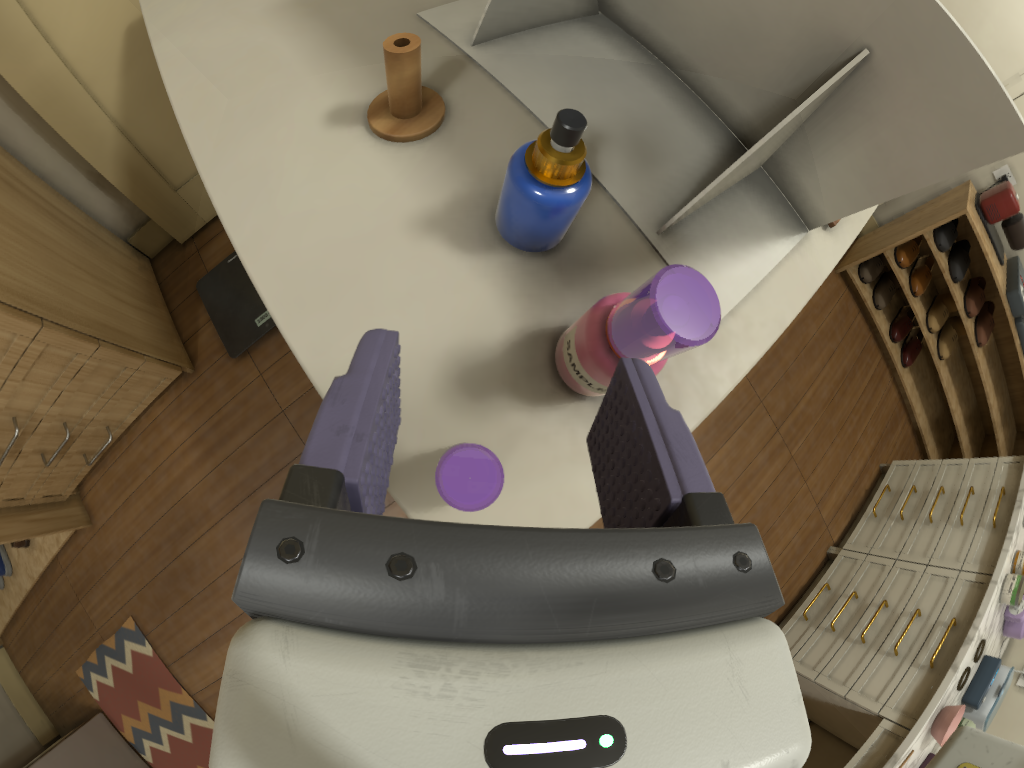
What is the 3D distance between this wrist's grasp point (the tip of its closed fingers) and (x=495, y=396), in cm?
13.8

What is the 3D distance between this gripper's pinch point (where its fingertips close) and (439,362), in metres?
0.14

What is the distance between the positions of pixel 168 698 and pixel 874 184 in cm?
196.8

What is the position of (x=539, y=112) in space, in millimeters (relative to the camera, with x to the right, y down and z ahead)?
(23, -228, 303)

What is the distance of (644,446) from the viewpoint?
102 millimetres

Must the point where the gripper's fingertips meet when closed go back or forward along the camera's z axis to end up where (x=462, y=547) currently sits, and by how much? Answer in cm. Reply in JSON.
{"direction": "back", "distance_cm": 6.9}

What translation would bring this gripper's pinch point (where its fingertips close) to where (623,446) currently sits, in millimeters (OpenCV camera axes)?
(34, 15, -18)

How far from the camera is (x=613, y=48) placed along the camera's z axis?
0.33m

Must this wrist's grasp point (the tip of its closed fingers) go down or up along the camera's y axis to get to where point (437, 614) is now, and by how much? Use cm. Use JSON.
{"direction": "down", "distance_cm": 3.1}

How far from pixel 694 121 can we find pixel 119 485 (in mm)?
1635

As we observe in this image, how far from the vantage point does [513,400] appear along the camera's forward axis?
270 mm

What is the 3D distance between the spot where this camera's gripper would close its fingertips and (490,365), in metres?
0.14

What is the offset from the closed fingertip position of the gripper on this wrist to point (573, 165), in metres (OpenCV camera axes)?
(0.035, -0.119, 0.071)

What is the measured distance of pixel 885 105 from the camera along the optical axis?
0.444 ft

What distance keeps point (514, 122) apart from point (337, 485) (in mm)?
329

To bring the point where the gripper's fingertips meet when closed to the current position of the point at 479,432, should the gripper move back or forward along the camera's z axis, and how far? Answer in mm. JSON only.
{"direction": "forward", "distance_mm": 133}

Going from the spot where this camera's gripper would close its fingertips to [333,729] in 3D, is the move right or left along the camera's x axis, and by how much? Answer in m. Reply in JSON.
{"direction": "left", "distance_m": 0.020}

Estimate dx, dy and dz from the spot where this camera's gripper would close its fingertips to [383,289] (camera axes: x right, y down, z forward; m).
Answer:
(-0.083, -0.065, 0.135)

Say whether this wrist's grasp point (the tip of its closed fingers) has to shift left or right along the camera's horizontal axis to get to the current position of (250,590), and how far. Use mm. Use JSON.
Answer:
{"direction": "left", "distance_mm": 36}

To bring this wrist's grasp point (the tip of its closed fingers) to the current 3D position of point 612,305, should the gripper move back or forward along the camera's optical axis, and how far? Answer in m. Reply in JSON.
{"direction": "forward", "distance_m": 0.082}
